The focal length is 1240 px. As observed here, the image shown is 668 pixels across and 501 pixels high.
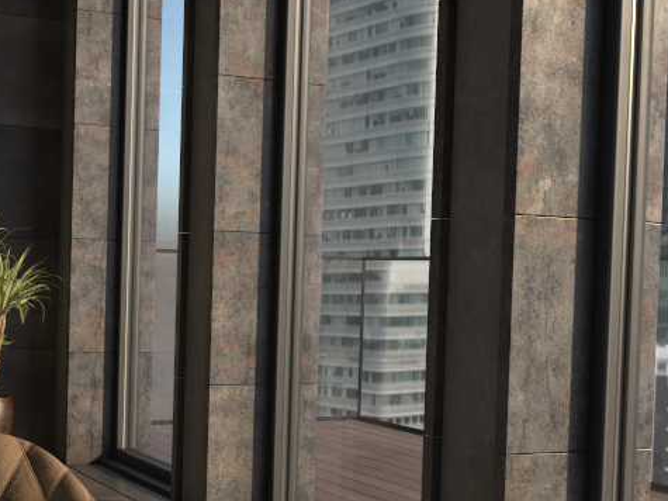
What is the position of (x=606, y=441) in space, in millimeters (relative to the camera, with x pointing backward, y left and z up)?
(-3200, -697, -489)

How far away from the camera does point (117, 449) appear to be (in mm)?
6521

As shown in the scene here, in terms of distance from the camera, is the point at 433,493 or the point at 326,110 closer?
the point at 433,493

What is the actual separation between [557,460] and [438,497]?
389mm

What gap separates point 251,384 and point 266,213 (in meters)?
0.68

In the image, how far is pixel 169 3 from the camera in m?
6.16

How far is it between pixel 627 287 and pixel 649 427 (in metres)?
0.36

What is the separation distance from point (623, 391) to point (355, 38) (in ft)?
6.03

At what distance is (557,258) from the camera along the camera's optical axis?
320cm

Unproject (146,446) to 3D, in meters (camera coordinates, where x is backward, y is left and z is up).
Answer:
(-6.24, 0.95, -1.00)

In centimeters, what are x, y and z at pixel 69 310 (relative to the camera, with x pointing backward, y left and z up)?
(-648, 140, -32)

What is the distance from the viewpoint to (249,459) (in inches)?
192

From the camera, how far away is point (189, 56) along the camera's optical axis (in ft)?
16.8

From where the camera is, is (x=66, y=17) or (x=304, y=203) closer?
(x=304, y=203)

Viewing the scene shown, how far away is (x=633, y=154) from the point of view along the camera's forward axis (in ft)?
10.5

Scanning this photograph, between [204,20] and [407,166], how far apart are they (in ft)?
4.40

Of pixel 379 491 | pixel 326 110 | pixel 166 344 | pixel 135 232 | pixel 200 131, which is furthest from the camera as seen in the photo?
pixel 135 232

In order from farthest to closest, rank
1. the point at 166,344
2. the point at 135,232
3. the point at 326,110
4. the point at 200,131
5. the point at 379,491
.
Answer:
1. the point at 135,232
2. the point at 166,344
3. the point at 200,131
4. the point at 326,110
5. the point at 379,491

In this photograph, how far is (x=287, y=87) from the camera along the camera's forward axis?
4901mm

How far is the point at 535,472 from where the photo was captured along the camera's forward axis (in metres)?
3.16

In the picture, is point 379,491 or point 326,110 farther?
point 326,110

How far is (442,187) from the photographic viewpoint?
343cm

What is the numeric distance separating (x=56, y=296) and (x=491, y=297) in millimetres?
4030
